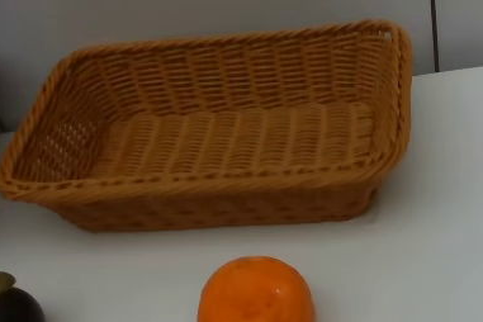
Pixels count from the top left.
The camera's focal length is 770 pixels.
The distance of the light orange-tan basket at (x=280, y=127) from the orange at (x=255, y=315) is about 24.9 cm.
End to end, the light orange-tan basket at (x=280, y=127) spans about 28.4 cm.
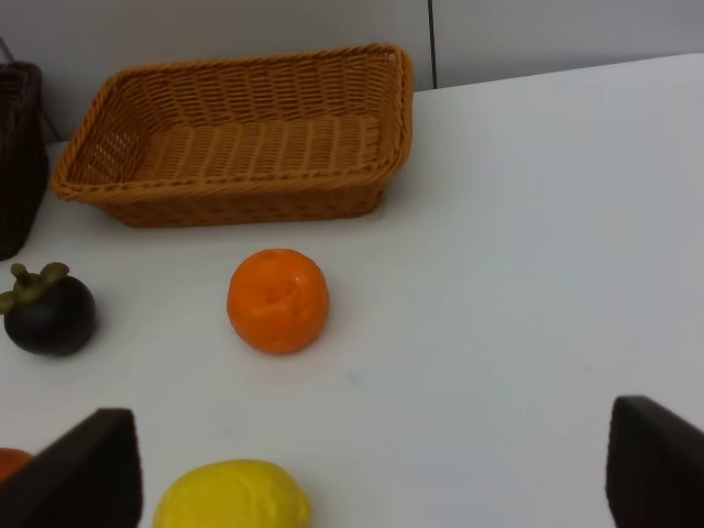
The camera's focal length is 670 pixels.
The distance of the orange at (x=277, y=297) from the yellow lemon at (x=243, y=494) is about 13.9 cm.
